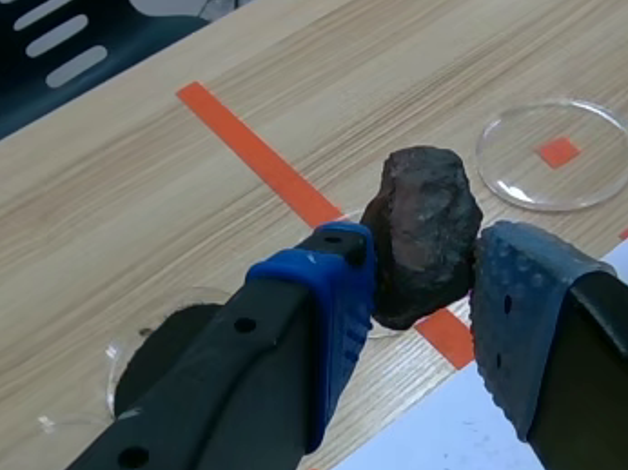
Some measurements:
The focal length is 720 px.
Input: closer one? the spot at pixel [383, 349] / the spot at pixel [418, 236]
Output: the spot at pixel [418, 236]
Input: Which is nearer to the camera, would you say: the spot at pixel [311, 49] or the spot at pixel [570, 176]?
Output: the spot at pixel [570, 176]
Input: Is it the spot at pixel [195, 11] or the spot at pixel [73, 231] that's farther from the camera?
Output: the spot at pixel [195, 11]
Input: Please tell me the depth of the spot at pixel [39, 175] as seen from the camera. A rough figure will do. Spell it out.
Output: five hundred six millimetres
